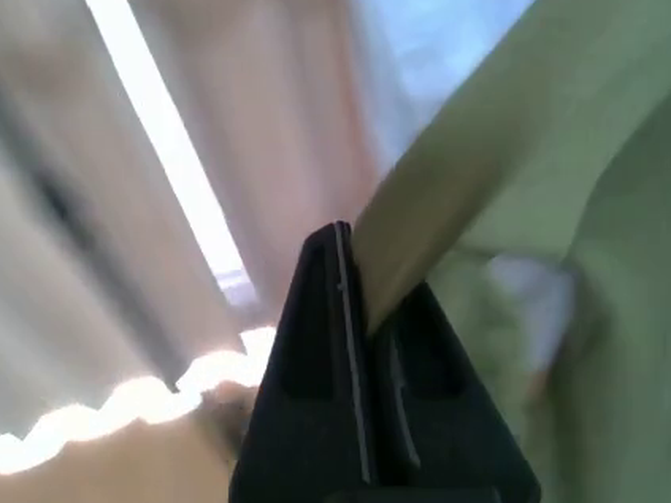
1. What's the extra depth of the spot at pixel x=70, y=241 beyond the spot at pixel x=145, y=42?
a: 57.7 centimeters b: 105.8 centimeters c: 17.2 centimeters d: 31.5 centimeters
c
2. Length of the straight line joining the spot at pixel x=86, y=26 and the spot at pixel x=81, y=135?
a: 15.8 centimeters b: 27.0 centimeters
a
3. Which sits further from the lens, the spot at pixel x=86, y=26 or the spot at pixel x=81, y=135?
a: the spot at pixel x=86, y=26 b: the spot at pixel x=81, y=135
b
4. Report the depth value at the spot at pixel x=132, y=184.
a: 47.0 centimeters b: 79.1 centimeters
b
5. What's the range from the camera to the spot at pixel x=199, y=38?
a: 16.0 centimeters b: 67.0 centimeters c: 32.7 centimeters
b
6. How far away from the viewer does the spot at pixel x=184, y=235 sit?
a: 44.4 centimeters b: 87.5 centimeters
b
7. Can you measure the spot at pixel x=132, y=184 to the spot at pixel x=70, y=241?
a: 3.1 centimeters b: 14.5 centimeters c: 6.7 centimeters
b
